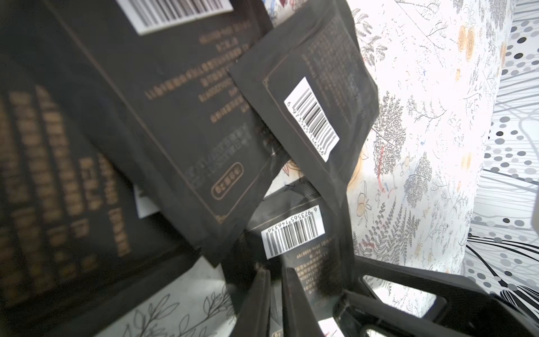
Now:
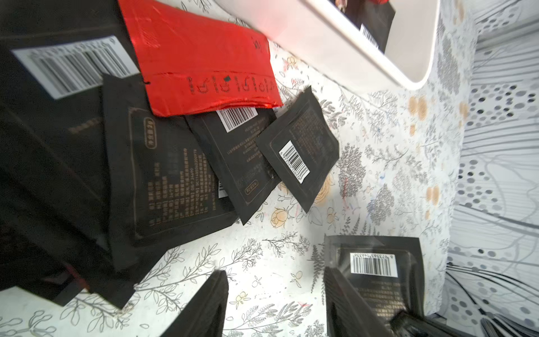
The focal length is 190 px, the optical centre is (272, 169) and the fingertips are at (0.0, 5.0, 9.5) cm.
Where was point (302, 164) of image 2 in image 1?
[326, 125]
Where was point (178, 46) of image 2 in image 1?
out of view
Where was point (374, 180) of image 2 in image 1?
[414, 148]
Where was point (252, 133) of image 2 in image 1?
[220, 51]
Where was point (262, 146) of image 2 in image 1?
[249, 87]
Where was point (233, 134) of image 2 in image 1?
[162, 44]
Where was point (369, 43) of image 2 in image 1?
out of view
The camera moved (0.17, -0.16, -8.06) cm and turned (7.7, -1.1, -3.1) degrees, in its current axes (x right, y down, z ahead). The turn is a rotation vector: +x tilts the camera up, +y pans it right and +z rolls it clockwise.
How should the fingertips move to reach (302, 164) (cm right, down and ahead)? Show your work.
Match in image 1: (326, 125)
Lens distortion: small
Without the rotation = (326, 125) rotated by (-7.7, 1.1, 3.1) degrees = (330, 154)
Parallax in x = 330 - 302 = 28 px
Pixels from centre = 330 - 272 = 58 px
Depth = (focal length * move right - pixels from centre * move ahead) / parallax = (190 * 0.17 - 58 * (-8.06)) / 28 = (32.3 - (-467.48)) / 28 = 499.78 / 28 = 17.8 cm
Right of the camera = (x - centre x) * depth / focal length = (302 - 272) * 17.8 / 190 = 2.8 cm
Down from the camera = (y - centre y) * depth / focal length = (164 - 169) * 17.8 / 190 = -0.5 cm
Offset = (right, down, depth) - fingertips = (2.8, -0.5, 17.8) - (0.0, 5.0, 9.5) = (2.8, -5.5, 8.3) cm
Between the fingers? no
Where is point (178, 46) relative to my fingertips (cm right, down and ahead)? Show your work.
Match in image 1: out of view, so can't triangulate
Estimated depth ~ 10.0 cm
Right of the camera ~ -4.9 cm
Down from the camera ~ -6.1 cm
Offset = (right, down, depth) - fingertips = (-4.9, -6.1, 10.0) - (0.0, 5.0, 9.5) = (-4.9, -11.1, 0.5) cm
Between the fingers? no
